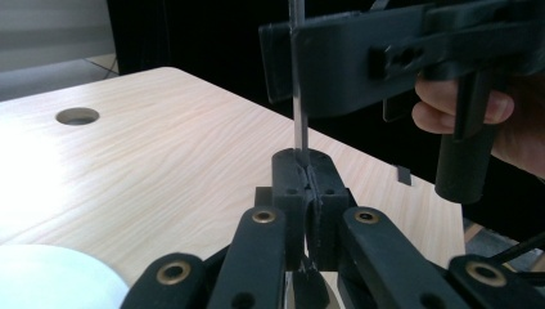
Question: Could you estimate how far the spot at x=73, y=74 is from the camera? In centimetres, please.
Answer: About 161.6 cm from the camera.

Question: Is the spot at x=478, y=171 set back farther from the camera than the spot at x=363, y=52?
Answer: yes

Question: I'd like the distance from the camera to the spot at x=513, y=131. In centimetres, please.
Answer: It's roughly 14.7 cm from the lens.

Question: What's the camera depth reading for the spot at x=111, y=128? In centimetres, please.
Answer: That's 37.8 cm.

